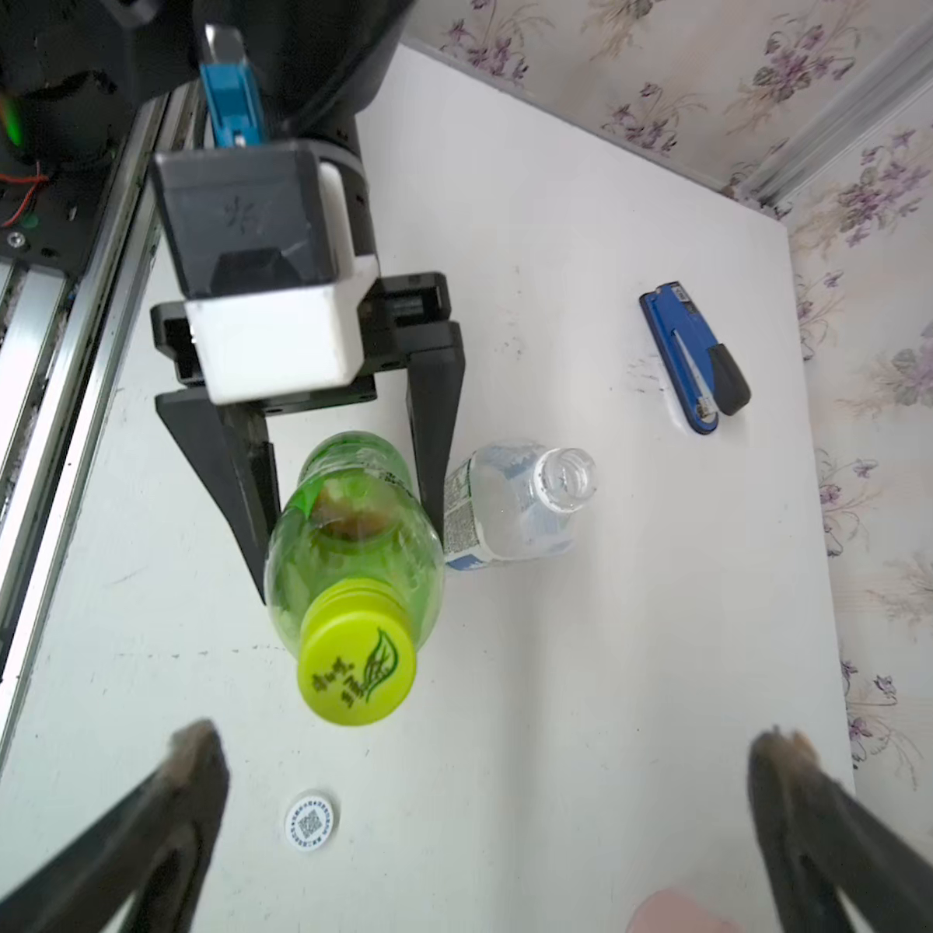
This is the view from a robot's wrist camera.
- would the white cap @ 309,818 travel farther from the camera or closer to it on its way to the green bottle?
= closer
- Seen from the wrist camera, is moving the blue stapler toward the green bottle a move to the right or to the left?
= left
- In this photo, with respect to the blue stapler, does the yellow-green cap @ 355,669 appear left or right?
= left
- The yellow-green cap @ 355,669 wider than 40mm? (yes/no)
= no
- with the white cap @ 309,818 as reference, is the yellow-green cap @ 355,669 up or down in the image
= up
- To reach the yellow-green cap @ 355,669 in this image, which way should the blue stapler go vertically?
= down
